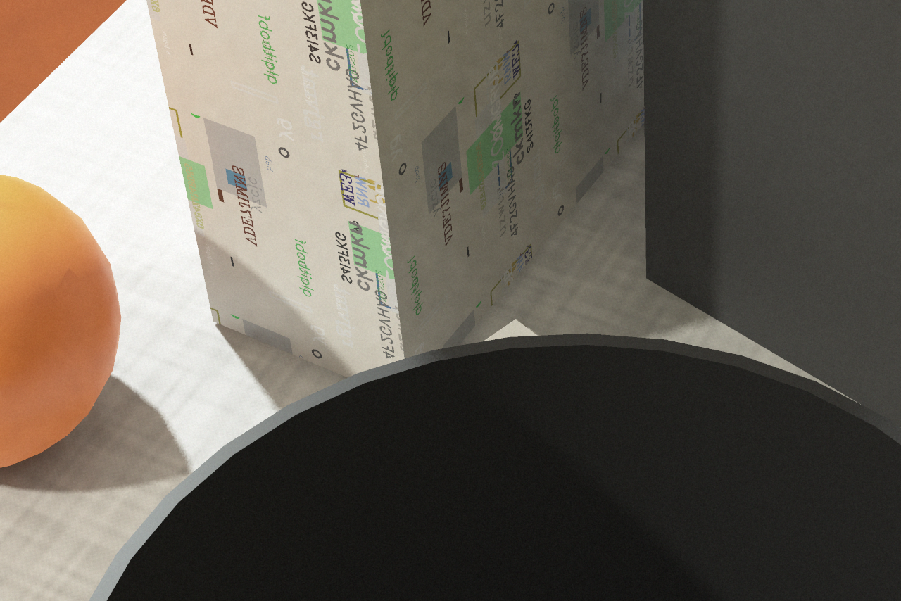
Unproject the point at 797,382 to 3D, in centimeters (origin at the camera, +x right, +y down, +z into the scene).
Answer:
(6.4, 1.5, 40.3)

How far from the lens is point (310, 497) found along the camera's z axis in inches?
16.59

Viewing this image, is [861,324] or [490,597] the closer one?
[490,597]

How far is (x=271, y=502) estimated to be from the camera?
414 mm

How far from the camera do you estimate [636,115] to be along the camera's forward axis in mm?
597

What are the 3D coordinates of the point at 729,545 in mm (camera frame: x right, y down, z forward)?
(56, 49, 442)

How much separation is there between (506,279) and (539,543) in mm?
120

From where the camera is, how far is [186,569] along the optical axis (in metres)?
0.403

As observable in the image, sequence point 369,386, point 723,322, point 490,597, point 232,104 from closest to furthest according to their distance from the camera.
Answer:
1. point 369,386
2. point 490,597
3. point 232,104
4. point 723,322

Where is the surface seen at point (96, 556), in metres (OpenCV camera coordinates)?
(-0.082, 0.059, 0.509)

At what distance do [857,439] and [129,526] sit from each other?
190 millimetres

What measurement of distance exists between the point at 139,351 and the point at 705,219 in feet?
0.479

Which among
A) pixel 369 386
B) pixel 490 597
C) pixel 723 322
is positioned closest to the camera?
pixel 369 386

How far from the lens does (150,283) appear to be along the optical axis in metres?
0.573

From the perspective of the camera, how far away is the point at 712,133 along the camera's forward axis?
50.8cm

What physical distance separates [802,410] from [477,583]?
8.9 cm

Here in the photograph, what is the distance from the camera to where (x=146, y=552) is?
1.274 ft

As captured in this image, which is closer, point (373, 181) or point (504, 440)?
point (504, 440)

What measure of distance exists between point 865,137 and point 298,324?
5.87 inches

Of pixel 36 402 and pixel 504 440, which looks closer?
pixel 504 440

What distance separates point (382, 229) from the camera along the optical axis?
0.495 m

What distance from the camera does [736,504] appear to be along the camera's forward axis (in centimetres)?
43.2

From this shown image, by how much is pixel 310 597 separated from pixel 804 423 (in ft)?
0.345
